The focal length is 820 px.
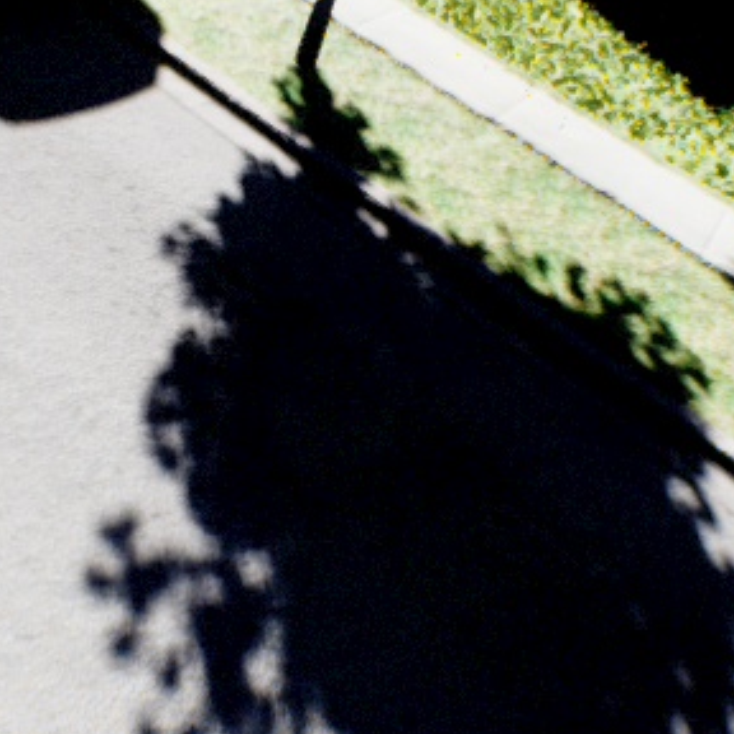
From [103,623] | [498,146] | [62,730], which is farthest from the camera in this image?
[498,146]

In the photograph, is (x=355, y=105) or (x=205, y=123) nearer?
(x=205, y=123)

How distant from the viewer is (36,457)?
4161 millimetres

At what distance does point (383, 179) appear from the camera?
665 centimetres

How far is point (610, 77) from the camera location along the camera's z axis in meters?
9.72

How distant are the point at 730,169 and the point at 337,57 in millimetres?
4560

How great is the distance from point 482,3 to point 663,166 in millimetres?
3157

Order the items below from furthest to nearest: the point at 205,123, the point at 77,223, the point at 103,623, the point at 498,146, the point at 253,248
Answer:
1. the point at 498,146
2. the point at 205,123
3. the point at 253,248
4. the point at 77,223
5. the point at 103,623

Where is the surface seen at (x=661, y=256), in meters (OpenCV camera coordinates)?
(2.51, -1.02, 7.40)

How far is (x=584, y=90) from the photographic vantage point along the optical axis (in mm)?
9145

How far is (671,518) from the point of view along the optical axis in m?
5.62

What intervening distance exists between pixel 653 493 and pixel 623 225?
2.78 metres

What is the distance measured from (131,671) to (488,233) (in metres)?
4.36

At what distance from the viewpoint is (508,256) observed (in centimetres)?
660

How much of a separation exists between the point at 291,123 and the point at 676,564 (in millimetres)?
4298

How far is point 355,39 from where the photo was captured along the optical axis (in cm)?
802

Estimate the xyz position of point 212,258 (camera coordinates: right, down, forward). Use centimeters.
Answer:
(-109, -78, 553)

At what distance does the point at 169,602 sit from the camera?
3.99 m

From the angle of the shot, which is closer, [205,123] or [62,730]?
[62,730]

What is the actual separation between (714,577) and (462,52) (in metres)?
5.78

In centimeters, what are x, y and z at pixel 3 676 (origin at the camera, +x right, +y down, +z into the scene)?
(-159, 132, 352)

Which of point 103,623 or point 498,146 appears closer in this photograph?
point 103,623

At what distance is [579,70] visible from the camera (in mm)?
9600
